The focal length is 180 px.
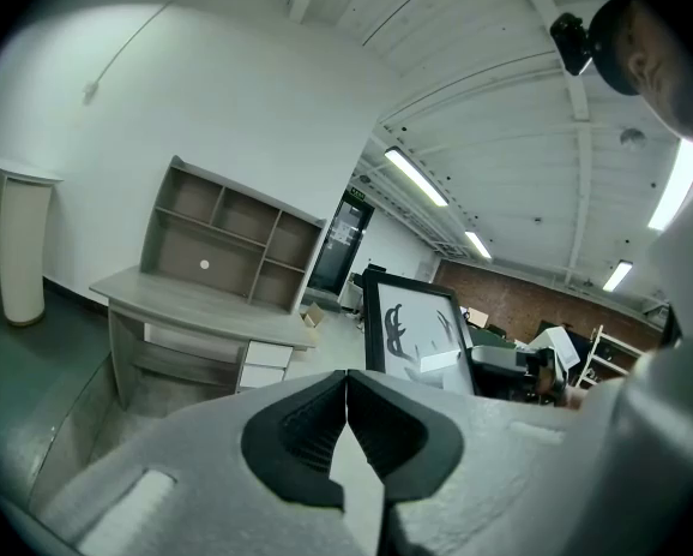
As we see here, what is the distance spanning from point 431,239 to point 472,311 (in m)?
2.343

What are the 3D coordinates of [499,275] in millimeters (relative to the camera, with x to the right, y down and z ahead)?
(4347, -87, 4229)

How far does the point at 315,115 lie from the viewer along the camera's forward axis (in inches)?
37.57

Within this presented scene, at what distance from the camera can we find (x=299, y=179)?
1027 mm

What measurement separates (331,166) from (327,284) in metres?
3.446

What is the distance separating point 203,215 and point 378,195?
3.731 meters

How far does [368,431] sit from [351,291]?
14.885 feet

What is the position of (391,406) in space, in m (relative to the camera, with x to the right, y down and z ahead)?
(0.019, 0.056, 0.068)

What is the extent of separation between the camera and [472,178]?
2101 mm

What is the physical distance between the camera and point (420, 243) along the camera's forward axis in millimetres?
5135

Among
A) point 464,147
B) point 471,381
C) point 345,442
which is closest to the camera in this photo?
point 471,381

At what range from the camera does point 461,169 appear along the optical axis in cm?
207.5

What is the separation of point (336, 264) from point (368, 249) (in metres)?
0.898

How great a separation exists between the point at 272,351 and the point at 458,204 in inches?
145.75

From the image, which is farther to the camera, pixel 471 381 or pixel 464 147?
pixel 464 147

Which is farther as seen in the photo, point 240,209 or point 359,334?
point 359,334

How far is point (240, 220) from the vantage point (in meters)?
0.928

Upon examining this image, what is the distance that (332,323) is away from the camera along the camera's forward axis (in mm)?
3469

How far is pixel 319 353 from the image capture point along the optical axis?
7.324ft

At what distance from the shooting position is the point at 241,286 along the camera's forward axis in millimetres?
1023

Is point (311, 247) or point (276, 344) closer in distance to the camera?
point (276, 344)

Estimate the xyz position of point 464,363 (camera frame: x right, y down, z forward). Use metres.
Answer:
(0.149, 0.108, 0.191)

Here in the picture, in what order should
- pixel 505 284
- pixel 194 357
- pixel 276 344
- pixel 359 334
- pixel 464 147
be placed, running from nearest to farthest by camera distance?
1. pixel 276 344
2. pixel 194 357
3. pixel 464 147
4. pixel 359 334
5. pixel 505 284
